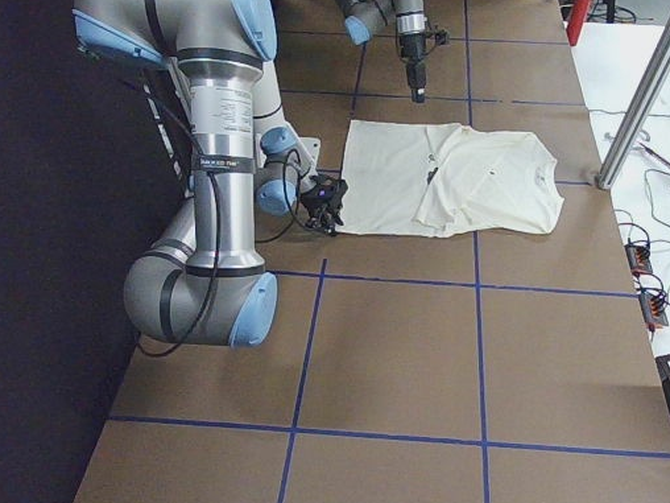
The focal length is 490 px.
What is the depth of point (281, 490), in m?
0.953
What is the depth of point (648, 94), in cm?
117.8
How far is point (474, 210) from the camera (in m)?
1.380
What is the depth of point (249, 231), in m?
0.728
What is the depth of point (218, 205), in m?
0.691
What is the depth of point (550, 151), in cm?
153.4
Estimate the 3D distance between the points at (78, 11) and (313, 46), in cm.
138.7
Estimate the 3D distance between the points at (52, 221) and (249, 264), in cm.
44.3
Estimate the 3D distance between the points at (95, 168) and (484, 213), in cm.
94.4
